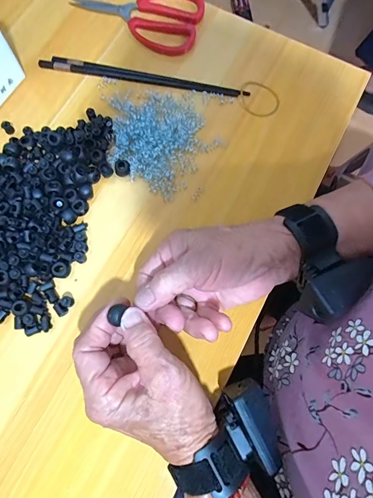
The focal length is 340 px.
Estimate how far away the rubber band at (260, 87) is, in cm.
40.0
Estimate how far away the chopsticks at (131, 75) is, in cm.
39.8
